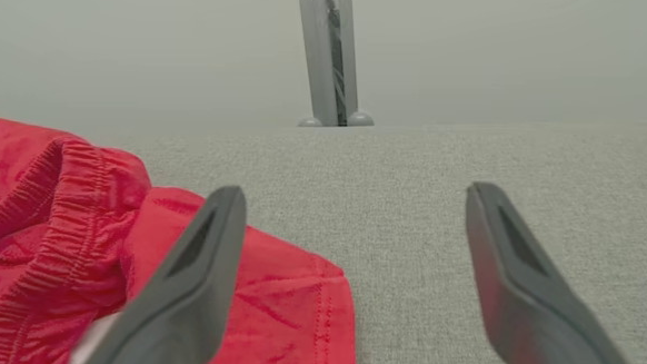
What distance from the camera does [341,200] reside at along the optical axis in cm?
37.1

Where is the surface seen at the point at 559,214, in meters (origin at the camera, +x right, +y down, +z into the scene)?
(0.149, 0.020, 0.343)

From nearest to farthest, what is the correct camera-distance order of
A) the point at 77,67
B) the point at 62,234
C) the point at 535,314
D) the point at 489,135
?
the point at 535,314, the point at 62,234, the point at 489,135, the point at 77,67

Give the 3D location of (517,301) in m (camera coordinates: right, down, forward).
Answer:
(0.028, 0.017, 0.079)

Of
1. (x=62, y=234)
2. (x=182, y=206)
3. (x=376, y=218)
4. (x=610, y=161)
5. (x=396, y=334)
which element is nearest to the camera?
(x=62, y=234)

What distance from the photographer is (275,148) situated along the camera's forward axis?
1.490 feet

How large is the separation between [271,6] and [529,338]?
0.715 meters

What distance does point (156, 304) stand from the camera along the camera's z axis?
0.079 meters

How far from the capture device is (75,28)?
0.778m

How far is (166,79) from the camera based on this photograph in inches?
31.68

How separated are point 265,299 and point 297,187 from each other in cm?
15.7

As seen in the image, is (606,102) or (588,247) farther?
(606,102)

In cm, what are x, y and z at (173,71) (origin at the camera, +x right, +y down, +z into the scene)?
(-21.7, -15.9, 79.8)

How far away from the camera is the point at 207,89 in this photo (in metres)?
0.807

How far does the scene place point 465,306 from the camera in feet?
0.920

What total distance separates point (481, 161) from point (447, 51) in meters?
0.378

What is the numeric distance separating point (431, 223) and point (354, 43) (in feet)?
1.552

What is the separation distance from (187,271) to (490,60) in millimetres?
732

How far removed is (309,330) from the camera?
247 millimetres

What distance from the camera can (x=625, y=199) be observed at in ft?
1.167

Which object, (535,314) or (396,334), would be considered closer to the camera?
(535,314)

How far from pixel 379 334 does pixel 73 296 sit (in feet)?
0.447

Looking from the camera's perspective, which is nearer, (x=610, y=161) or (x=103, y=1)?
(x=610, y=161)
